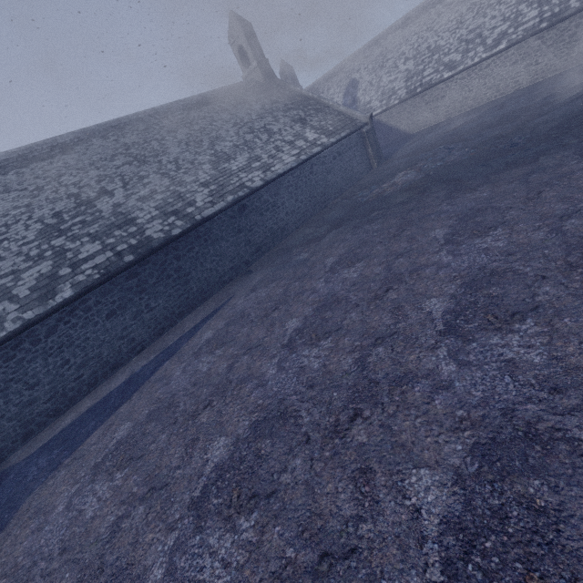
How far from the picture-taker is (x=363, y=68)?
29656 mm

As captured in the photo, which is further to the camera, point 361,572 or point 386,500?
point 386,500

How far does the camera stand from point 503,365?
3.91 meters

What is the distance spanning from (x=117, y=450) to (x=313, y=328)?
16.4 ft

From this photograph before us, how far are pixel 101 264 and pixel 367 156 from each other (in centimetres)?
1765

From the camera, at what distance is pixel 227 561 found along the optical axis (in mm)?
3430

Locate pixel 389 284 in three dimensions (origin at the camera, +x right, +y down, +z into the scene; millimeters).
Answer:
(2315, -161, 6891)

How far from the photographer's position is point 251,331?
810cm

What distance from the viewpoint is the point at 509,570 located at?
2.40m

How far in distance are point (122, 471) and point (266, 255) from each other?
10.2m

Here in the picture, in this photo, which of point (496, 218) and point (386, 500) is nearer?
point (386, 500)

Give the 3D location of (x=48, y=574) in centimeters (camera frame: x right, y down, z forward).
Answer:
(-368, 428, 441)

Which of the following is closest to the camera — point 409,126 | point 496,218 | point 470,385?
point 470,385

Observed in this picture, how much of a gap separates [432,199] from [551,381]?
8239 millimetres

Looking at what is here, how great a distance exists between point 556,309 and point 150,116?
2001 centimetres

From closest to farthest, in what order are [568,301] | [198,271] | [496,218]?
[568,301]
[496,218]
[198,271]

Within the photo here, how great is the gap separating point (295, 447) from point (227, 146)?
51.0ft

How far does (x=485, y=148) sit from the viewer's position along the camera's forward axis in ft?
41.1

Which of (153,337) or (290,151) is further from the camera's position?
(290,151)

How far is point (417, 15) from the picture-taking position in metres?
26.1

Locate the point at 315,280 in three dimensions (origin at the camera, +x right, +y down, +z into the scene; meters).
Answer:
(0.75, -0.35, 9.04)

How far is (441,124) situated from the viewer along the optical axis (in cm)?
2342

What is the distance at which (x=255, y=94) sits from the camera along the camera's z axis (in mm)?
19906
